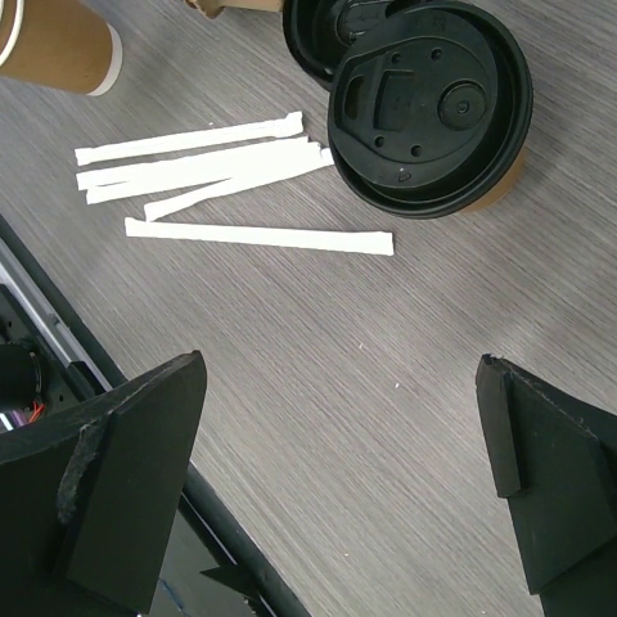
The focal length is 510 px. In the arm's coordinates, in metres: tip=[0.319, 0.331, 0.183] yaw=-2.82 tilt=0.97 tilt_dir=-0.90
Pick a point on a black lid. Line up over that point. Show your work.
Black lid: at (432, 109)
Where the gripper would land: (469, 341)
Error right in the image ≈ 0.009 m (measured in the arm's xy plane; from this camera angle, the point appears left of the landing spot)
Error up in the image ≈ 0.098 m
Image right, in the arm's axes = (cos(yaw), sin(yaw)) = (cos(-2.82), sin(-2.82)) = (-0.949, -0.316)
Image up, in the arm's axes = (-sin(yaw), cos(yaw)) = (0.316, -0.949)
Move = error right × image right + error up × image up = 0.009 × (-0.949, -0.316) + 0.098 × (0.316, -0.949) = (0.022, -0.096) m
Goal = tip + move = (0.319, 0.331) + (0.022, -0.096) = (0.341, 0.235) m
Length of the move = √(0.022² + (-0.096)²) = 0.098 m
Already lined up (within 0.02 m)? 0.098 ≥ 0.02, so no
